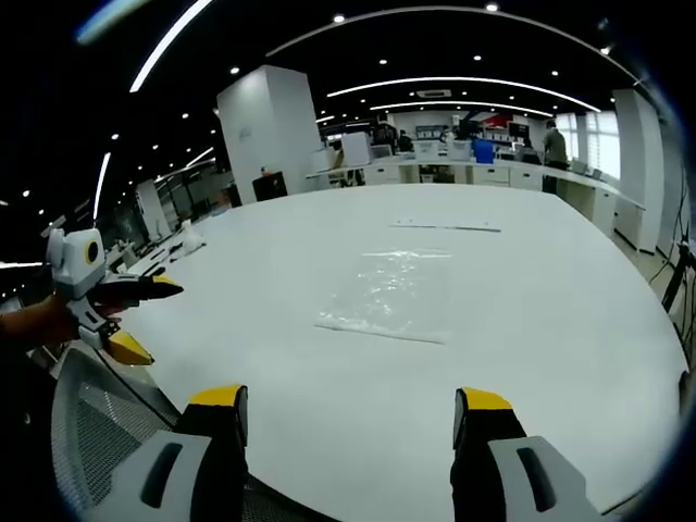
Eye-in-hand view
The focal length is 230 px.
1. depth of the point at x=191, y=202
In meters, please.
The point at x=191, y=202 sits about 4.250 meters away.
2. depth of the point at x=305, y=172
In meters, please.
The point at x=305, y=172 sits about 2.581 meters away.
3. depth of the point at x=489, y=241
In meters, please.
The point at x=489, y=241 sits about 0.425 meters away.
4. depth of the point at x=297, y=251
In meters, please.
The point at x=297, y=251 sits about 0.544 meters away.
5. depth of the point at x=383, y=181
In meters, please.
The point at x=383, y=181 sits about 2.197 meters away.
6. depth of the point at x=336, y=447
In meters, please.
The point at x=336, y=447 sits about 0.163 meters away.
